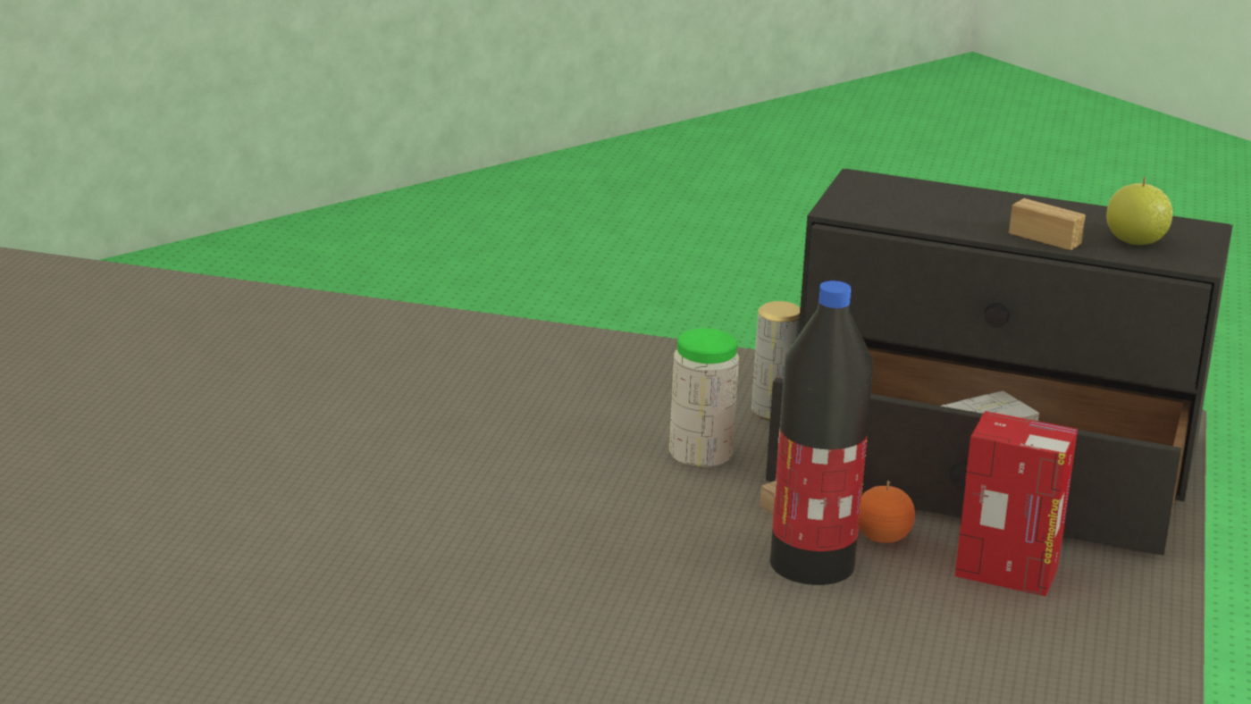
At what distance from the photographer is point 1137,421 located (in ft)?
7.887

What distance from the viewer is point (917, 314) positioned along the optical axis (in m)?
2.397

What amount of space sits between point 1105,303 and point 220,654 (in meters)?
1.001

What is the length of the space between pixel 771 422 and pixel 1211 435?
5.911ft

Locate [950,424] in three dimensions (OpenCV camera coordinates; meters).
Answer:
(0.344, 0.077, 2.288)

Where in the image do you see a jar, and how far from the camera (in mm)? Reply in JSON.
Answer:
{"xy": [703, 398], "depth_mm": 2380}

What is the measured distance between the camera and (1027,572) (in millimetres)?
2191

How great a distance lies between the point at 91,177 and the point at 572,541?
2.431 m

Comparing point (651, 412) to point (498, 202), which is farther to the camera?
point (498, 202)

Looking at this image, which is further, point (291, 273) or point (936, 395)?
point (291, 273)

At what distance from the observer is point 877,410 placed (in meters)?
2.308

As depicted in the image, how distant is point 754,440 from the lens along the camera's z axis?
2492 mm

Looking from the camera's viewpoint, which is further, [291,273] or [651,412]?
[291,273]

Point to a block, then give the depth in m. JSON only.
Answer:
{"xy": [1046, 224], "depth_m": 2.344}

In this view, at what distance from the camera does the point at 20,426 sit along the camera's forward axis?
2454 millimetres

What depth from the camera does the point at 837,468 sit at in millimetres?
2145

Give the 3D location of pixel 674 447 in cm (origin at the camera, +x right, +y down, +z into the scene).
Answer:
(5.5, 10.7, 242.6)

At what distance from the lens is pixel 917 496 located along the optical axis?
2.333 metres

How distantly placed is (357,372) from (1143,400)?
92.6 cm
